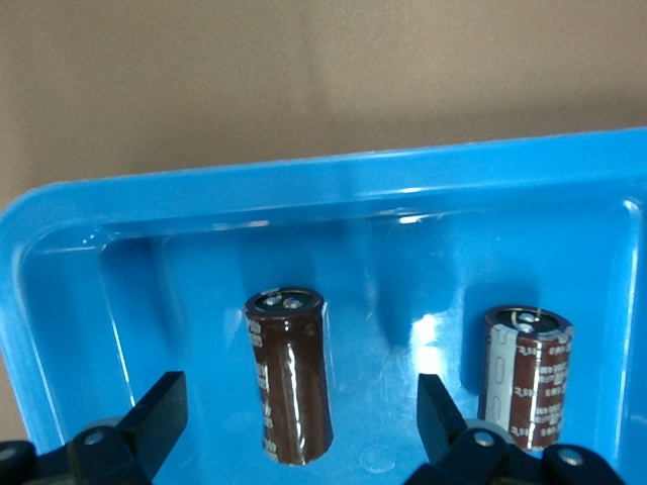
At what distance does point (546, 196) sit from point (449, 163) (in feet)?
0.181

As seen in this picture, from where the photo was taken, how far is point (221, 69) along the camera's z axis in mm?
142

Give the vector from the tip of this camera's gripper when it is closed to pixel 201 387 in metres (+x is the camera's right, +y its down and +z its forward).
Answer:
(-0.044, -0.001, 0.006)

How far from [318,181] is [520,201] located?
0.081 meters

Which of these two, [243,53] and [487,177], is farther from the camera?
[243,53]

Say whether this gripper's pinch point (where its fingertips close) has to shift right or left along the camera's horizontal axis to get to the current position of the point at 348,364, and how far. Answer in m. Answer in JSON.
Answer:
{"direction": "right", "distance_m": 0.019}

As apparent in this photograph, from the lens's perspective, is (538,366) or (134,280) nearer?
(538,366)

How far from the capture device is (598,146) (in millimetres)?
114

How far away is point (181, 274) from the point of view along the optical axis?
0.518 ft

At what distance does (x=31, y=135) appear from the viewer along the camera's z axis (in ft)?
0.490

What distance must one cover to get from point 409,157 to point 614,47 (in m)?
0.090

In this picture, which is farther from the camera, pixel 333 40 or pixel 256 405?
pixel 256 405

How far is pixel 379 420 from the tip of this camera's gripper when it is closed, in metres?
0.038

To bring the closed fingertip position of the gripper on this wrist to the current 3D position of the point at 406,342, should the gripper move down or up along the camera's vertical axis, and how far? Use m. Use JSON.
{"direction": "up", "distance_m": 0.023}

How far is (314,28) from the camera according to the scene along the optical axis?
13.8 cm

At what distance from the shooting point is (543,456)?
9.7cm

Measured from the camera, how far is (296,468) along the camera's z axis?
0.180 m

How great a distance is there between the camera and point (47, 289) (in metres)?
0.139

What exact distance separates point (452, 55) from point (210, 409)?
0.174 m

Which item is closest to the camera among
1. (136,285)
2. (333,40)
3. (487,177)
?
(487,177)

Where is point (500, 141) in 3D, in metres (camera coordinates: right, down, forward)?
(0.051, -0.031, 0.115)

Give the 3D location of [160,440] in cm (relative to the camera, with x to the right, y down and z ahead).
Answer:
(-5.5, 6.4, 12.9)

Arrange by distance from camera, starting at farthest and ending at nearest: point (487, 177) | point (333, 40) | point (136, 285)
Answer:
point (136, 285) > point (333, 40) > point (487, 177)

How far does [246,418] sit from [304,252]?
0.269 feet

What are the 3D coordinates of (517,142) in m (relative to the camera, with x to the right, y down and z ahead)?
(0.056, -0.031, 0.115)

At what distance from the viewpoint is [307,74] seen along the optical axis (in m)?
0.142

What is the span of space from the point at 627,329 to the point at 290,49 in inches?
6.82
